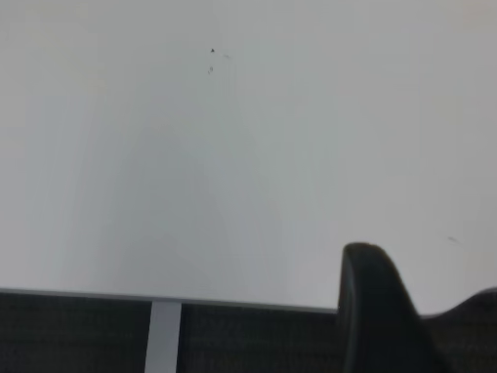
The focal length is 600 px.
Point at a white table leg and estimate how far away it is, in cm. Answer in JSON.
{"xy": [162, 339], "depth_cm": 116.2}
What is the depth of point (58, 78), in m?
0.552
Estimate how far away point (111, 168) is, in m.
0.510
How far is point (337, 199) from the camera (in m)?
0.494
